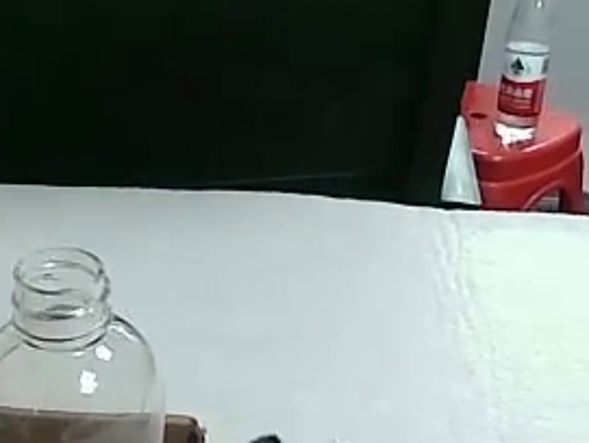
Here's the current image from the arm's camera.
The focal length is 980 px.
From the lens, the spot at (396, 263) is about 51cm away.
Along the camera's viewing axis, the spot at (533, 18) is 134cm out.
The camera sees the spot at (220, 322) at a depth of 46cm.
